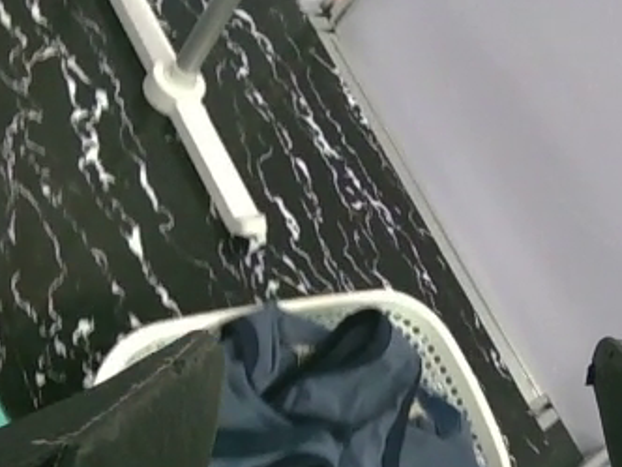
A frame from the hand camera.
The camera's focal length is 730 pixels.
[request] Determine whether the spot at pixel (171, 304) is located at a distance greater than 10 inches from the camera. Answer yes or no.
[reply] yes
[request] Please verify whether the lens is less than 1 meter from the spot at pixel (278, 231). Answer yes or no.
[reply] yes
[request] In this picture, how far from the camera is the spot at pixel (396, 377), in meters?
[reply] It's about 0.573 meters away.
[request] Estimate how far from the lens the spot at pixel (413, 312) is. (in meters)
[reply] Depth: 0.691 meters.
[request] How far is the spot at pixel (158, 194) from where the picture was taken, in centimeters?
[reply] Around 72.6 centimeters.
